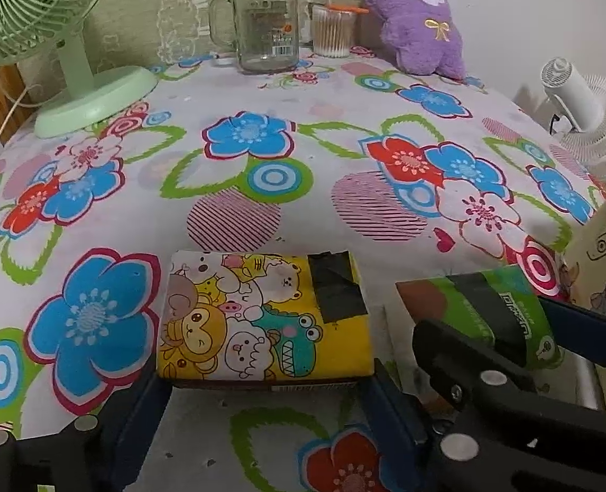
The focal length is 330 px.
Input: In the actual world, the flowered tablecloth near (259, 180) is how far from the yellow cartoon tissue pack near (265, 317)?
[1] 118 mm [2] 65 mm [3] 214 mm [4] 388 mm
Output: [1]
Input: In the actual world, the cotton swab cup near (333, 32) is how far from the surface at (315, 483)?
[1] 479 mm [2] 1011 mm
Output: [1]
Input: In the actual world, the surface at (164, 486) is how far from the surface at (163, 75)?
[1] 450 mm [2] 1440 mm [3] 251 mm [4] 805 mm
Output: [1]
